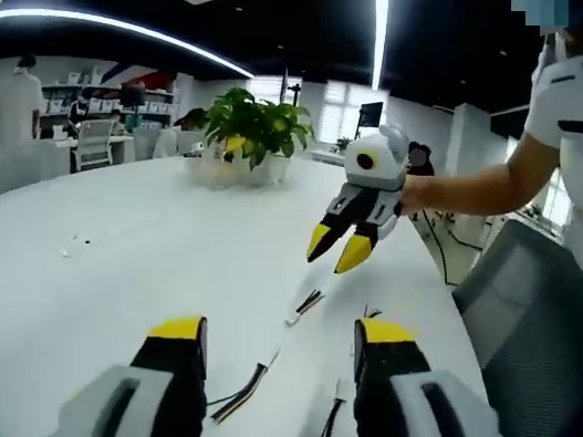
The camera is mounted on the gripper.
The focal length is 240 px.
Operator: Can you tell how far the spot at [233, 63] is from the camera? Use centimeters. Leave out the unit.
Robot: 474.7
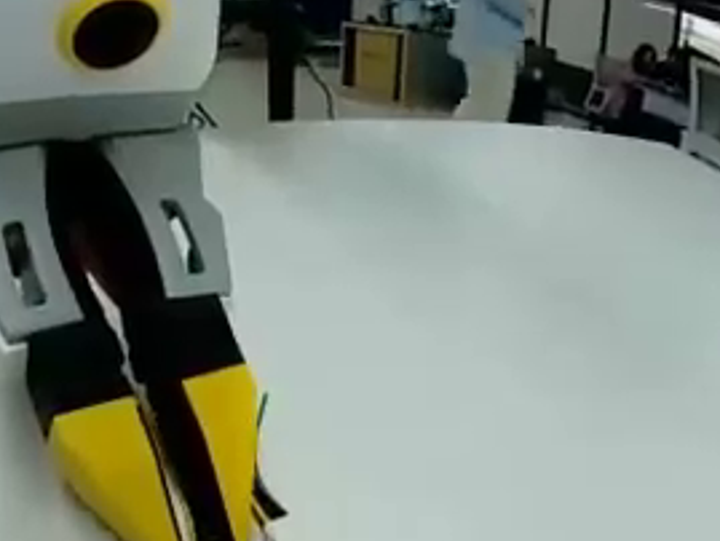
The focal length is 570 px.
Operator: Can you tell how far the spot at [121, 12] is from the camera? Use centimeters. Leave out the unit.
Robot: 12.1
